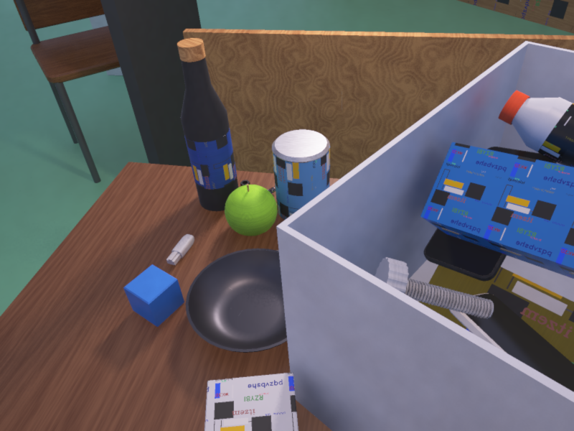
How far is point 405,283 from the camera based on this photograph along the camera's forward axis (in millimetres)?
347

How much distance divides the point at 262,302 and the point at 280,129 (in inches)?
23.74

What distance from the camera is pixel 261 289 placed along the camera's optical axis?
0.55 m

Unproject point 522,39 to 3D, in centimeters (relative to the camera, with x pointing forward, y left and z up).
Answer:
(82.8, -42.1, 31.4)

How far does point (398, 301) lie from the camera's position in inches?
9.99

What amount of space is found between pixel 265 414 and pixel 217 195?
0.35 meters

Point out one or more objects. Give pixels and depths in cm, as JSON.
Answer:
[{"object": "plug", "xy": [181, 249], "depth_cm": 59.2}, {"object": "block", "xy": [154, 294], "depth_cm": 49.8}, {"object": "bottle", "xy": [543, 125], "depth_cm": 41.5}, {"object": "bolt", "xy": [430, 292], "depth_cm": 36.0}]

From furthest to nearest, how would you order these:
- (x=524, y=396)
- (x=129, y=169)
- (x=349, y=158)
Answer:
(x=349, y=158) → (x=129, y=169) → (x=524, y=396)

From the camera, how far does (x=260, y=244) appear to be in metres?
0.61

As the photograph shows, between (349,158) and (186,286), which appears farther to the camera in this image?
(349,158)

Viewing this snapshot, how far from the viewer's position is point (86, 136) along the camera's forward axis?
2.20 meters

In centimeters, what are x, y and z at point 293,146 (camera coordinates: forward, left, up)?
(58.1, -0.8, 8.6)

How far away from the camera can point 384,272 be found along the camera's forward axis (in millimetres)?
358

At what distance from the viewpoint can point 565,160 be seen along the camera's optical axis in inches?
16.46

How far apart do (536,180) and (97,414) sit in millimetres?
439

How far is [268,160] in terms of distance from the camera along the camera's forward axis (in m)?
1.12

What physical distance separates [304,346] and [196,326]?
0.511 ft

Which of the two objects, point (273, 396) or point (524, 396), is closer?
point (524, 396)
